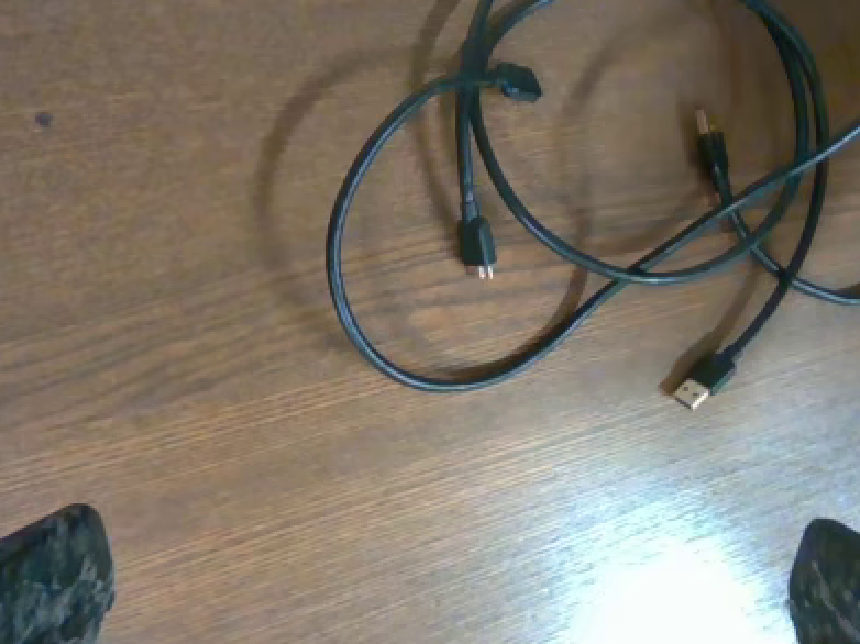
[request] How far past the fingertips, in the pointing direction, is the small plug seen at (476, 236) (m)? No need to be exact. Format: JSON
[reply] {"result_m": 0.22}
